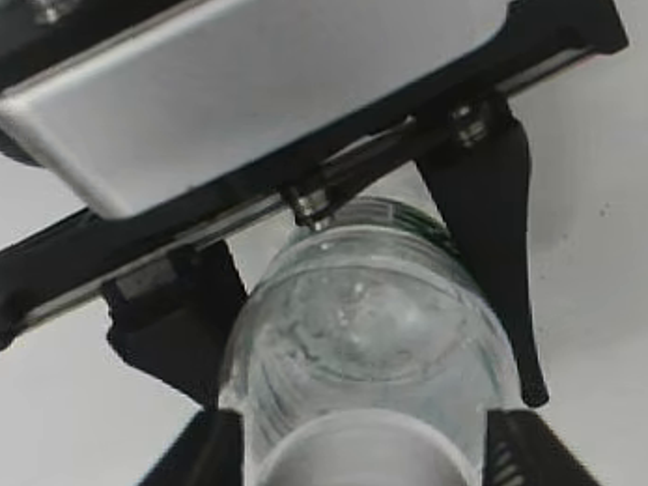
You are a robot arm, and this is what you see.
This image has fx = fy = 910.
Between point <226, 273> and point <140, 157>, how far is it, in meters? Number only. 0.115
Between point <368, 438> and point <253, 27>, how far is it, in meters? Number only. 0.049
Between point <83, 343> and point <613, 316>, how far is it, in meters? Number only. 0.163
